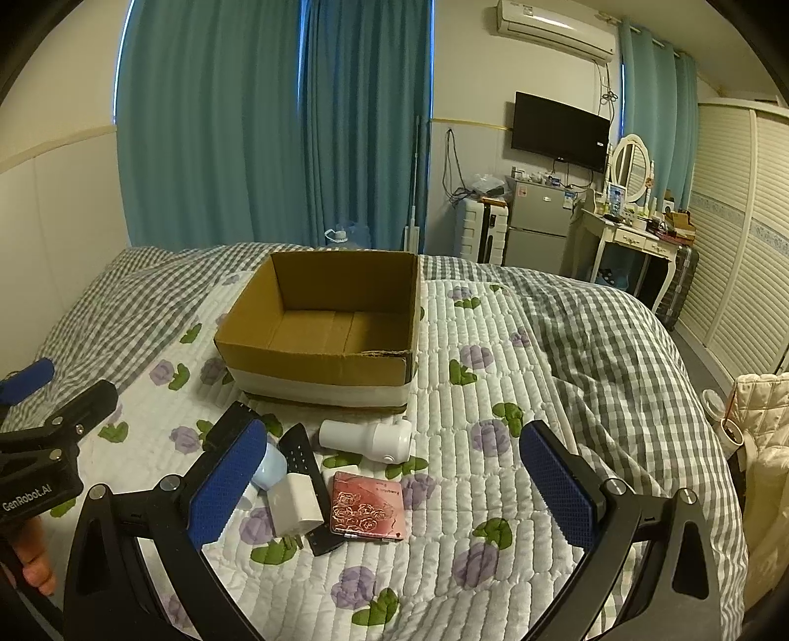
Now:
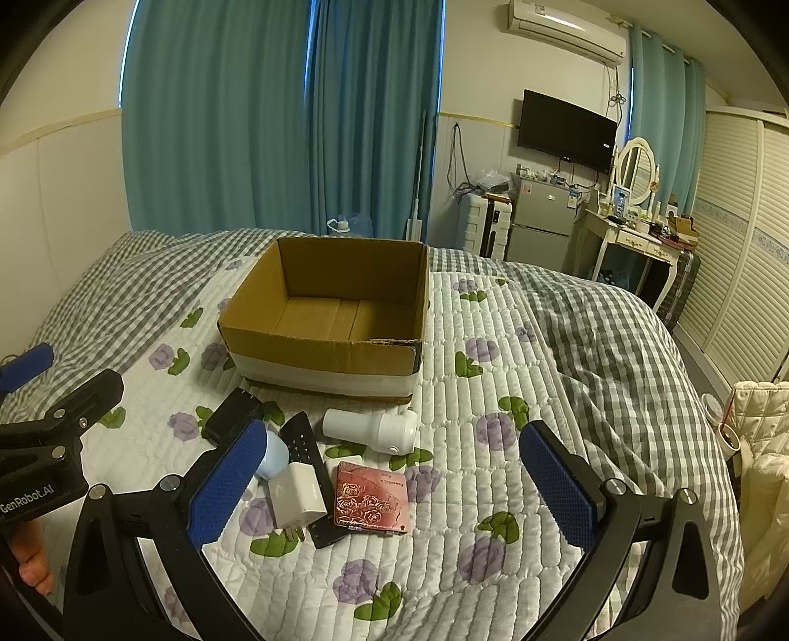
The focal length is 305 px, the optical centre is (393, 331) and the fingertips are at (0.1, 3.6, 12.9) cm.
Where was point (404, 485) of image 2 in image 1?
[400, 493]
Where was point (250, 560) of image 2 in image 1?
[250, 568]
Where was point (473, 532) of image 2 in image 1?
[467, 538]
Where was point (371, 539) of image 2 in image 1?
[368, 546]
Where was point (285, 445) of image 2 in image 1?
[283, 456]
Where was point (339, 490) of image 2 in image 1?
[334, 499]
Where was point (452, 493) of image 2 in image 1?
[447, 500]
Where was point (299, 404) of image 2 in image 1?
[296, 416]
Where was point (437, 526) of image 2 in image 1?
[433, 533]
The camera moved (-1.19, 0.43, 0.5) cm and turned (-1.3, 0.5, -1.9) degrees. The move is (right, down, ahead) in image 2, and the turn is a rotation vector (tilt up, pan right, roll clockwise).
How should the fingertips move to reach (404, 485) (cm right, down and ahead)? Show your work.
Same point in image 1: (400, 493)
Lens distortion: too large to triangulate
Depth by eye ≈ 27.5 cm
Right of the camera ≈ 1.1 cm
Down from the camera ≈ 15.3 cm
Offset = (right, down, depth) − fingertips = (1.1, 15.3, 27.5) − (0.1, 3.6, 12.9) = (1.0, 11.7, 14.6) cm
Would closing now pinch that exact spot? no
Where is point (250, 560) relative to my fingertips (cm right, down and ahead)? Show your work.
Same point in image 1: (250, 568)
Lens distortion: too large to triangulate
Depth by eye ≈ 19.0 cm
Right of the camera ≈ -12.7 cm
Down from the camera ≈ 20.3 cm
Offset = (right, down, depth) − fingertips = (-12.7, 20.3, 19.0) − (0.1, 3.6, 12.9) = (-12.8, 16.7, 6.1) cm
Would closing now pinch that exact spot? no
